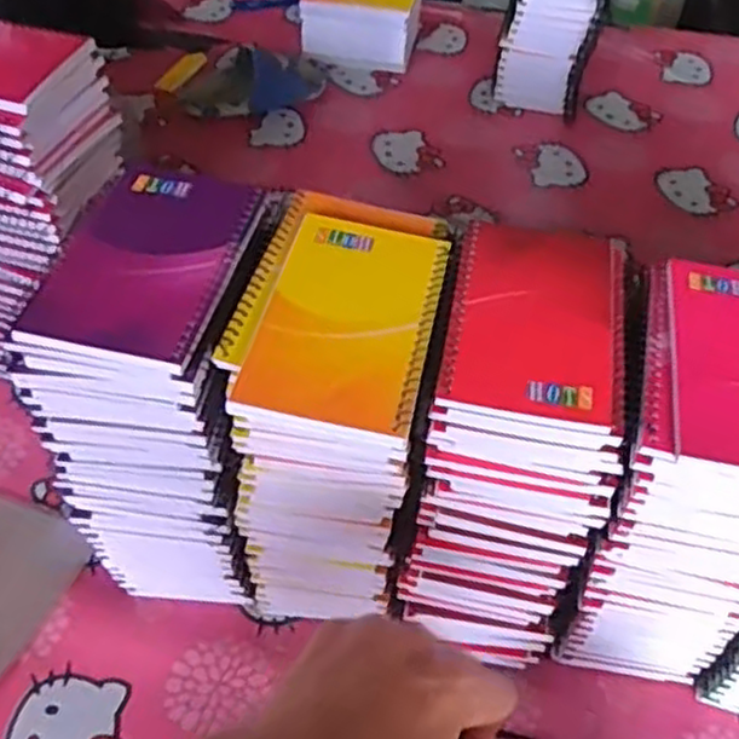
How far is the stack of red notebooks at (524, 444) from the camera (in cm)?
50.8
